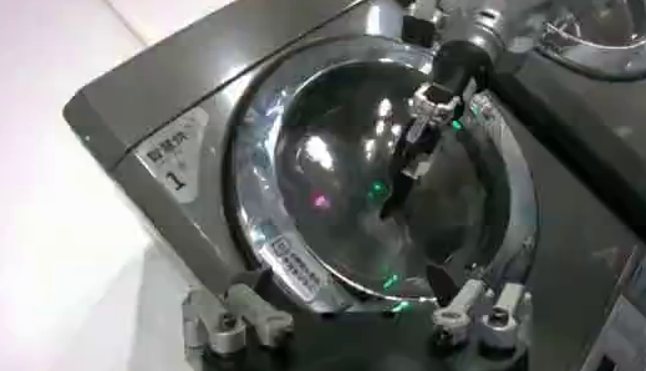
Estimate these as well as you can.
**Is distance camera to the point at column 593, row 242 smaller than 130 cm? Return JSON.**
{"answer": true}

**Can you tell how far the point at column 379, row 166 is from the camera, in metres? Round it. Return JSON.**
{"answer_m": 0.76}

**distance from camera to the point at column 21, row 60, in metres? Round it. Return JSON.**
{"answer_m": 1.70}

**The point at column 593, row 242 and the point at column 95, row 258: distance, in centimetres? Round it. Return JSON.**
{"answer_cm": 148}

